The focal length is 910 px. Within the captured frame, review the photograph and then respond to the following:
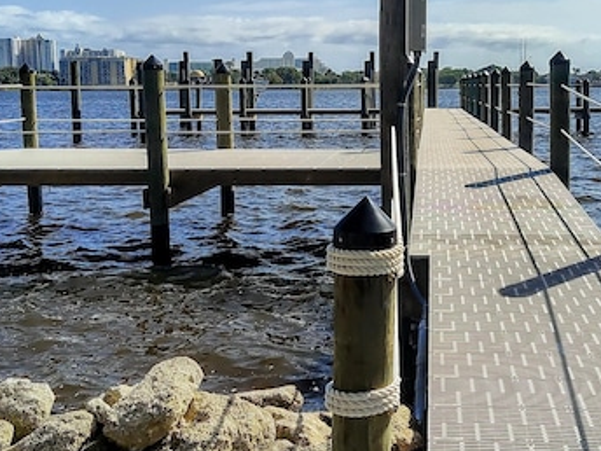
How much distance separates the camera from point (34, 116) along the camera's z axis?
570 inches

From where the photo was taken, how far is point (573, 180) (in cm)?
2060

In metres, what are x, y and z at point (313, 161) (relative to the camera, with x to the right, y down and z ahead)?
(0.17, -0.78, 11.20)

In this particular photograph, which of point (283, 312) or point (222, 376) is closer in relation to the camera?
point (222, 376)

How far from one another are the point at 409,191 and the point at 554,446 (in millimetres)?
3997

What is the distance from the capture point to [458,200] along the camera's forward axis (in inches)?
317

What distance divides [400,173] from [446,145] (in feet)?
20.4

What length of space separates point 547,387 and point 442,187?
5028 mm

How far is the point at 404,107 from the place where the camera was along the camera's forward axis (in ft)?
20.4

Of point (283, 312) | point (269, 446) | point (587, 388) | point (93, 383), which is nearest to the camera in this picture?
point (587, 388)

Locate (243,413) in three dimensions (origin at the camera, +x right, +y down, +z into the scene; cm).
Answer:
(-28, 94, 464)

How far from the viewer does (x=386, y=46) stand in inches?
256

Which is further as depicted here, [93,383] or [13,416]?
[93,383]

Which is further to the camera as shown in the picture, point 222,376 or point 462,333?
point 222,376

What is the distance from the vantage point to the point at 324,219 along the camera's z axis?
51.2ft

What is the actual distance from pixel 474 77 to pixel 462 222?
16.7 metres

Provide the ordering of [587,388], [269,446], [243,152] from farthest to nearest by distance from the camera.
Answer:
[243,152] > [269,446] > [587,388]

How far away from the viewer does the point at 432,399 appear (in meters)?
3.83

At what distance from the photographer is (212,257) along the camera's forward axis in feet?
40.0

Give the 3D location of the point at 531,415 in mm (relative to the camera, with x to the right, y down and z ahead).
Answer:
(926, 759, 3603)

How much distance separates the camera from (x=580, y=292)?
5.10 meters

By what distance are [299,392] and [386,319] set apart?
11.7 feet

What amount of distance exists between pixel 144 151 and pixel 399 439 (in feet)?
32.3
